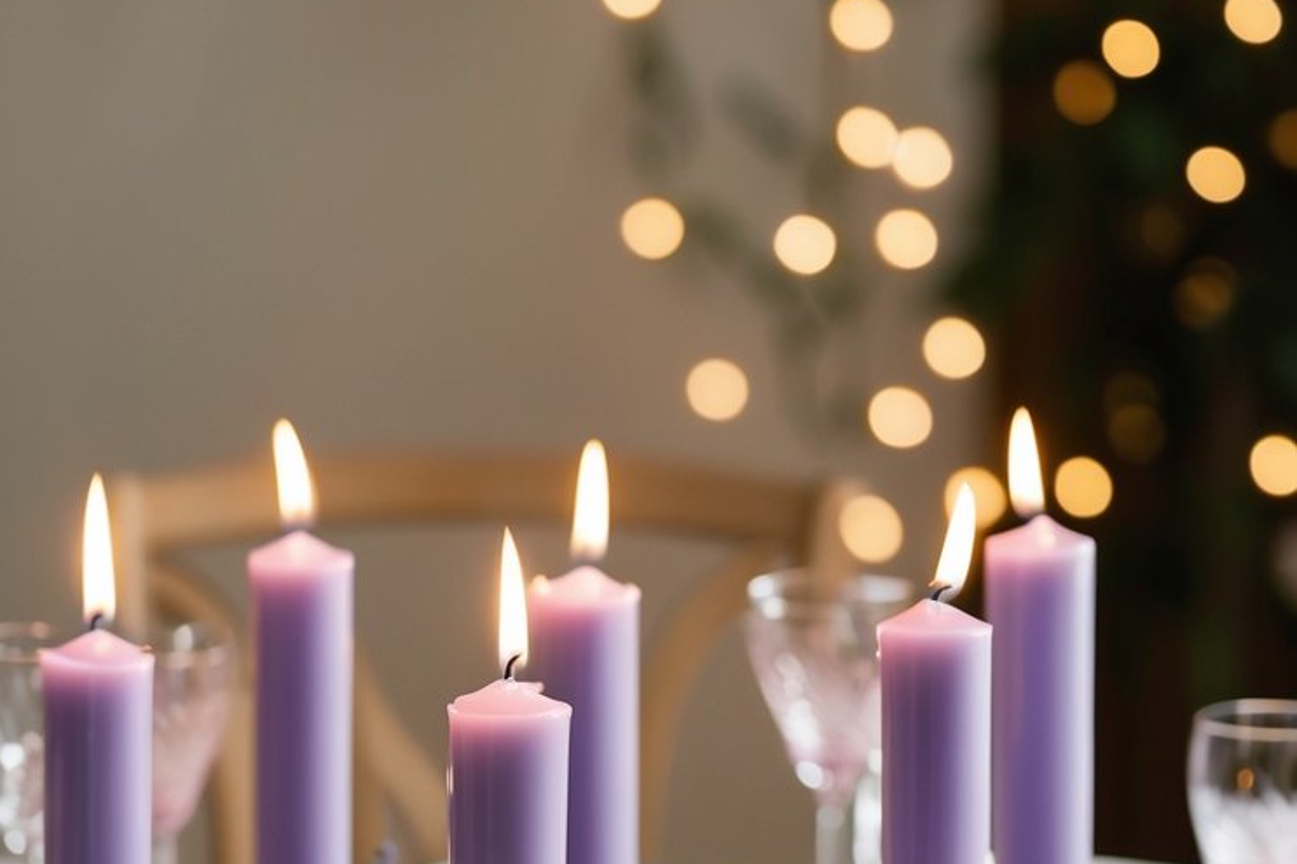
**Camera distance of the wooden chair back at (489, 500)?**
2.23 m from the camera.

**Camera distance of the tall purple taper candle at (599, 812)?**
1.19 m from the camera.

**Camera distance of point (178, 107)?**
2.86 m from the camera.

